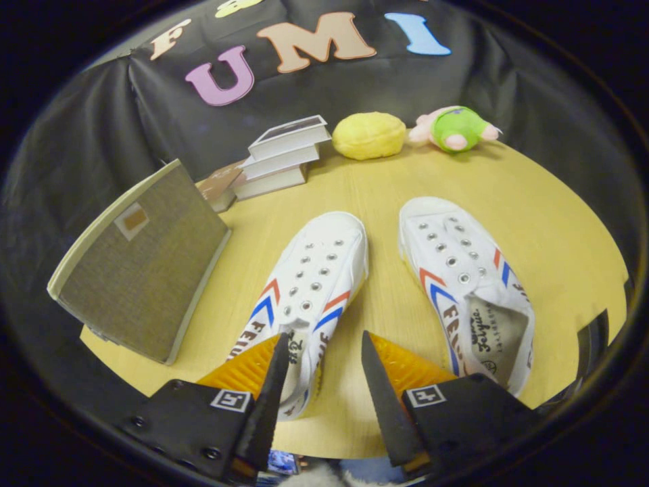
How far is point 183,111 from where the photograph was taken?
27.88 inches

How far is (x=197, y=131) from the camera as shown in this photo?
0.80m

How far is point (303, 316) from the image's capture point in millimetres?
159

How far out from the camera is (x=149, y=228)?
218mm

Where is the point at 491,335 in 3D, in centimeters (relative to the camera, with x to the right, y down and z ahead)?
(12.2, 7.6, 11.4)

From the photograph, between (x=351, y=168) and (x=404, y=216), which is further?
(x=351, y=168)

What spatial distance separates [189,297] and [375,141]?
471 millimetres

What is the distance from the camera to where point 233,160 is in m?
0.93

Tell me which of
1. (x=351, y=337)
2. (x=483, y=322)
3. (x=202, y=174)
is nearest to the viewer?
(x=483, y=322)

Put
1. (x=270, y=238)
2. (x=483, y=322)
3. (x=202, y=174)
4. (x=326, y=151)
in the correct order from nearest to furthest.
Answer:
(x=483, y=322)
(x=270, y=238)
(x=326, y=151)
(x=202, y=174)

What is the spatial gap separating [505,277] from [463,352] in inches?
3.10

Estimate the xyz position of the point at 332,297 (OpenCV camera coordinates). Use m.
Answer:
(0.006, 0.048, 0.168)

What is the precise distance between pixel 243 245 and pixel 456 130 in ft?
1.59

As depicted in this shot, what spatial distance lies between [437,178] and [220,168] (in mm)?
986

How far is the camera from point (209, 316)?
24.5 centimetres

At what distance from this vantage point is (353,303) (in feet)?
0.68

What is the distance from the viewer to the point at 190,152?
2.856 ft

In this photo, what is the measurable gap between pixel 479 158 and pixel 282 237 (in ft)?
1.47

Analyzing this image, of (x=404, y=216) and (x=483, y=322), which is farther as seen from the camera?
(x=404, y=216)

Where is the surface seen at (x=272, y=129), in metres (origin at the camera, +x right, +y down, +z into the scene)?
(-0.164, -0.411, 0.598)

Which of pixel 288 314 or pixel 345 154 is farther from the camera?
pixel 345 154

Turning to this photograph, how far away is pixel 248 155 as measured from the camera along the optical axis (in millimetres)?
918

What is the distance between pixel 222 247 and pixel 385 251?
271 millimetres
